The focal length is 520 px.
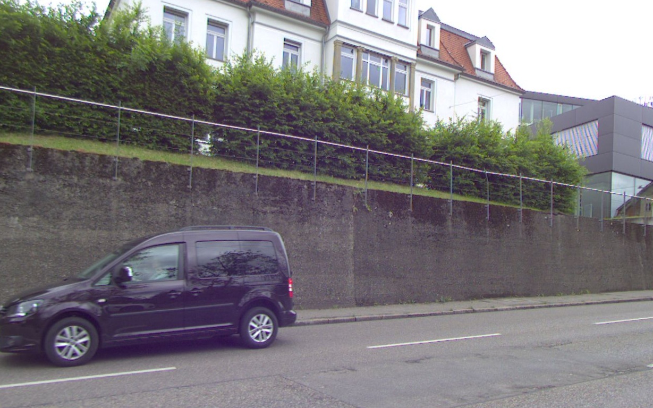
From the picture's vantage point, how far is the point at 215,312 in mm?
7698

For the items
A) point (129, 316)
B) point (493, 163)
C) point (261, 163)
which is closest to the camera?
point (129, 316)

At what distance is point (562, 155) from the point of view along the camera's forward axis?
76.8ft

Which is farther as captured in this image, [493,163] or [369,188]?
[493,163]

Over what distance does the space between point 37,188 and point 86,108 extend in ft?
13.1

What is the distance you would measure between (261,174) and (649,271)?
17208 mm

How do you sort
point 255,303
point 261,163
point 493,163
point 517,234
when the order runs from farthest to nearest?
point 493,163 → point 517,234 → point 261,163 → point 255,303

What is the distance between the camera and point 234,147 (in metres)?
15.3

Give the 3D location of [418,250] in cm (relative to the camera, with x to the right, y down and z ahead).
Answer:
(263, 128, 1494)

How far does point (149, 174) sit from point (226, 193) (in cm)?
177

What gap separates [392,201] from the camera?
48.5ft

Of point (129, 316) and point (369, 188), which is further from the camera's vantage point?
point (369, 188)

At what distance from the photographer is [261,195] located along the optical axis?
41.1 ft

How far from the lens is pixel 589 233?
64.1 ft

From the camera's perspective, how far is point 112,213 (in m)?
10.7

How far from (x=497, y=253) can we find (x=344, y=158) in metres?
5.66

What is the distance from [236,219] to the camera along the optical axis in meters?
12.1

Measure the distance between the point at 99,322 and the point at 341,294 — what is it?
7.29 m

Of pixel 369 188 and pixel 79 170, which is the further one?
pixel 369 188

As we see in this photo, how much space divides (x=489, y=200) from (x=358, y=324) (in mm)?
10629

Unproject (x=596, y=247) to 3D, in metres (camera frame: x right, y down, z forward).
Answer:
(10.05, 1.56, 19.65)

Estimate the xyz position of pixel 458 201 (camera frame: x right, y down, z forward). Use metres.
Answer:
(4.05, -0.05, 16.19)

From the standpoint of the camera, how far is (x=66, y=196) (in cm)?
1022
